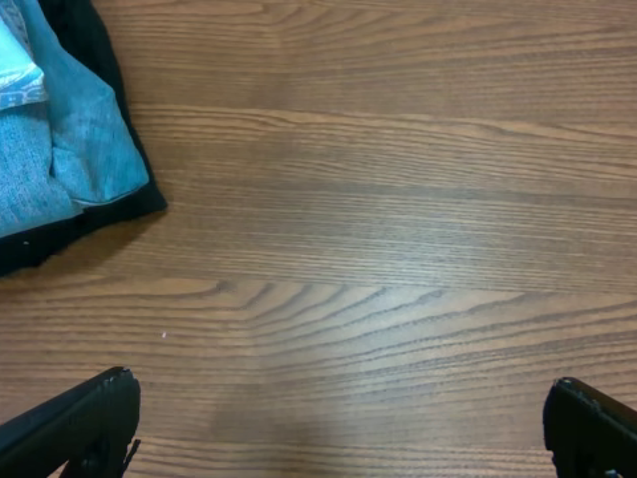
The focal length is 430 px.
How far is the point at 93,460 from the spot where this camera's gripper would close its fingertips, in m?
0.050

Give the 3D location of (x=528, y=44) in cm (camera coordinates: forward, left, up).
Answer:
(42.1, -21.3, 19.7)

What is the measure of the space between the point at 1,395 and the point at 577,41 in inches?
23.64

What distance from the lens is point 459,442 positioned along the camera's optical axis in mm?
318

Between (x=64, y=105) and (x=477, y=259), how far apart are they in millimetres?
329

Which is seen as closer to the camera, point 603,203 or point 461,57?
point 603,203

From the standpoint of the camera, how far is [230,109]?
0.403m

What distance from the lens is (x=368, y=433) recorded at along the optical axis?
0.322 meters

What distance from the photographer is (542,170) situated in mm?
381

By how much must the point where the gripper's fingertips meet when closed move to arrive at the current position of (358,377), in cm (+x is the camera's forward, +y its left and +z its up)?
(23.8, -2.7, -7.4)

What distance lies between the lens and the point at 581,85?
40.7cm

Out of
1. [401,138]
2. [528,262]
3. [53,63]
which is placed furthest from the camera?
[401,138]

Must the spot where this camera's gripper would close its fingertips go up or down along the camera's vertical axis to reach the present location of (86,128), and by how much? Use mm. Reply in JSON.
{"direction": "up", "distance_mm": 108}

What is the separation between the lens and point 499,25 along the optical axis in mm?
428

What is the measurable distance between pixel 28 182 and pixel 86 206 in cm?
3.4

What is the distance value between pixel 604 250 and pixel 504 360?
13.5cm

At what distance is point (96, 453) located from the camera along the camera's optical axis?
85 millimetres

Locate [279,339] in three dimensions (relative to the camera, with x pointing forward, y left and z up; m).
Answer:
(0.343, 0.030, -0.079)

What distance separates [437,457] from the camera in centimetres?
31.6

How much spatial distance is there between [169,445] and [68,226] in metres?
0.187

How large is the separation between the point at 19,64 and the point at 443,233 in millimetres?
308

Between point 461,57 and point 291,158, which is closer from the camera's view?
point 291,158

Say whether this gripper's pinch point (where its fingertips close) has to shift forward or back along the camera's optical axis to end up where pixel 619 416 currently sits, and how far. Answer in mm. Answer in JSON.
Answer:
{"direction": "back", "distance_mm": 25}

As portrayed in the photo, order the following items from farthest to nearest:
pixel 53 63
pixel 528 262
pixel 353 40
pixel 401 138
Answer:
pixel 353 40 → pixel 401 138 → pixel 528 262 → pixel 53 63

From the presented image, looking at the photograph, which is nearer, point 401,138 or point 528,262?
point 528,262

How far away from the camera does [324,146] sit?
391 millimetres

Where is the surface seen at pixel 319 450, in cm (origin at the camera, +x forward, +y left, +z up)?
(31.9, -0.1, -15.7)
